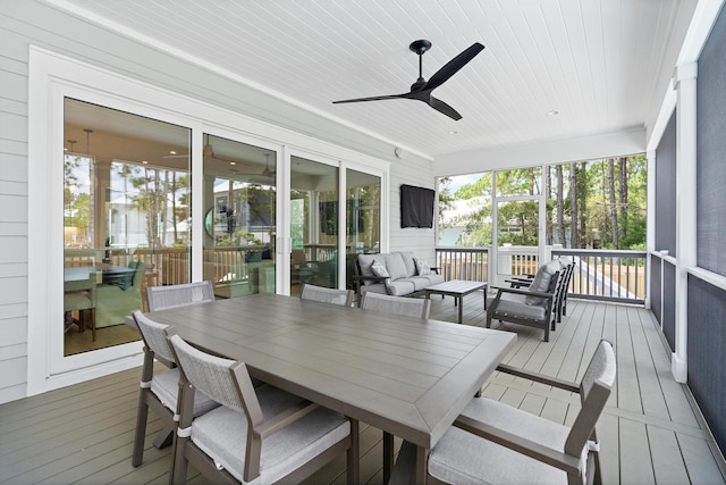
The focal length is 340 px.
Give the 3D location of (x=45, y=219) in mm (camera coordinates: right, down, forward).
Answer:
(-2378, -170, 2562)

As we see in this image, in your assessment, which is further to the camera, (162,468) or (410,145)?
(410,145)

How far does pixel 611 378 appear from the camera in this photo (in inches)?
39.8

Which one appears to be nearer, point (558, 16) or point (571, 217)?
point (558, 16)

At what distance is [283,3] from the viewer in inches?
103

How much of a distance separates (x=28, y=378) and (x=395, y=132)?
5.34 m

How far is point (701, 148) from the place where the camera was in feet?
8.37

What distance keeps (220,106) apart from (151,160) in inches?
37.1

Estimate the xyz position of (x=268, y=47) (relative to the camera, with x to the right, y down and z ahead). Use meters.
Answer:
(-0.89, -1.84, 3.22)

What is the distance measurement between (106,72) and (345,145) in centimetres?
317

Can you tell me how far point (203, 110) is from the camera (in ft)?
11.5

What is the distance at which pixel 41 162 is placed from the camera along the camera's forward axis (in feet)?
8.32

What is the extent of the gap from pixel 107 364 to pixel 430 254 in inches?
240

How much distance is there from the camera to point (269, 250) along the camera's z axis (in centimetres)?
430

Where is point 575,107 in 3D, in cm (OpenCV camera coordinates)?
(293, -186, 471)

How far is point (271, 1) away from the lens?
2.59 metres

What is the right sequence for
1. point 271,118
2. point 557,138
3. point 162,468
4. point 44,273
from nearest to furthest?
point 162,468
point 44,273
point 271,118
point 557,138

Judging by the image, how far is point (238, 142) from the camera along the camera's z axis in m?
3.93

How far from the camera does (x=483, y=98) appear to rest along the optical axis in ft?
14.5

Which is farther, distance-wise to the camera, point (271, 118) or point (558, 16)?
point (271, 118)

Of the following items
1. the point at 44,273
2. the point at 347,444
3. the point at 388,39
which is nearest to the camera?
the point at 347,444

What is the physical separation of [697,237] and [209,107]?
4503 millimetres

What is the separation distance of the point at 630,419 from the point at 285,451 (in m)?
2.32
